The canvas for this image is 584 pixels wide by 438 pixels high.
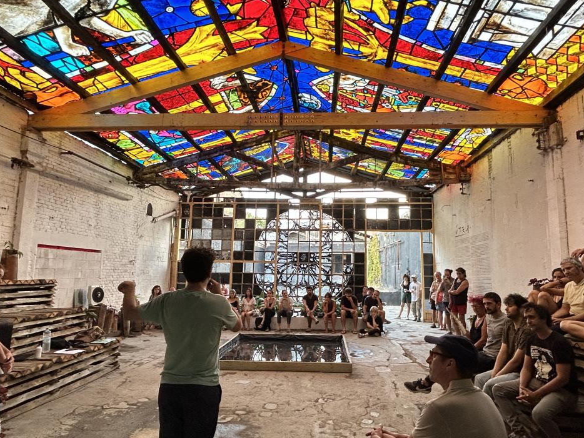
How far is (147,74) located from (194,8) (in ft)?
5.99

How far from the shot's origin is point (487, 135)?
8.70 metres

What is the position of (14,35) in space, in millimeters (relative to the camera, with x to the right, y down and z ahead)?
(-3535, -2340, 4948)

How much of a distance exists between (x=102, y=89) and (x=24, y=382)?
4.81 m

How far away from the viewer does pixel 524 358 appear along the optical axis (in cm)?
309

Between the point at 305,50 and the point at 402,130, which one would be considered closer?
the point at 305,50

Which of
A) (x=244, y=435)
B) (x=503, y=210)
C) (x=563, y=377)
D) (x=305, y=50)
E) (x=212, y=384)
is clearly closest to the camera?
(x=212, y=384)

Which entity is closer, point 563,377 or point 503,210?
point 563,377

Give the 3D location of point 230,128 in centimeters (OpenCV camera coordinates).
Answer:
(-109, -161, 677)

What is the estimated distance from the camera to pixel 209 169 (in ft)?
40.8

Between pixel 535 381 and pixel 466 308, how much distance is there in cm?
608

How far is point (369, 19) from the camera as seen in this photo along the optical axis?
5.23 m

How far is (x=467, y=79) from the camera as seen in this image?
20.5ft

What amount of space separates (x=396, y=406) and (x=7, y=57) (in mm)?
6771

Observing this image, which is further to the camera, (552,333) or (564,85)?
(564,85)

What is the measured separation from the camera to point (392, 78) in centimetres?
639

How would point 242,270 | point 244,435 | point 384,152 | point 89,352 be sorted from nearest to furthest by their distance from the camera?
point 244,435 < point 89,352 < point 384,152 < point 242,270

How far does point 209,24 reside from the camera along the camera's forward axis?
5.50 m

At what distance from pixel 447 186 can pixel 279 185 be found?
5.34m

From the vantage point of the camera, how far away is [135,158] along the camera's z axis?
9.91 m

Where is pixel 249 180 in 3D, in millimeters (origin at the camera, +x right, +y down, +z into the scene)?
(-1424, -1296, 12948)

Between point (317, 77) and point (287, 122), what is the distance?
134cm

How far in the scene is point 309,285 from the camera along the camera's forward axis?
1218 cm
